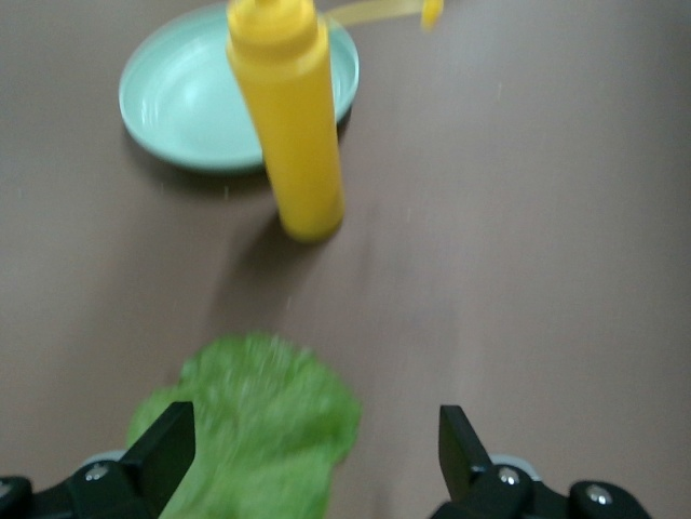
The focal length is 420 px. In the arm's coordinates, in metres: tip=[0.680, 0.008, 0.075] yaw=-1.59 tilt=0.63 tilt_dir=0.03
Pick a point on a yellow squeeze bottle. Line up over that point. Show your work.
Yellow squeeze bottle: pixel (276, 51)
Where the gripper would land: (329, 429)
Offset right in the picture ≈ -0.015 m
Offset up in the picture ≈ 0.136 m
Picture right, in the arm's axes = (cos(yaw), sin(yaw)) = (cos(-1.59), sin(-1.59)) = (-0.019, -1.000)
Picture up, in the arm's axes = (-sin(yaw), cos(yaw)) = (1.000, -0.019)
Move = offset right * picture right + offset up * picture up = -0.015 * (-0.019, -1.000) + 0.136 * (1.000, -0.019) = (0.136, 0.012) m
New position = tip + move = (0.680, 0.008) + (0.136, 0.012) = (0.816, 0.020) m
Distance to move = sqrt(0.136^2 + 0.012^2) = 0.137 m
Lined up before moving (within 0.02 m)? 0.137 >= 0.02, so no
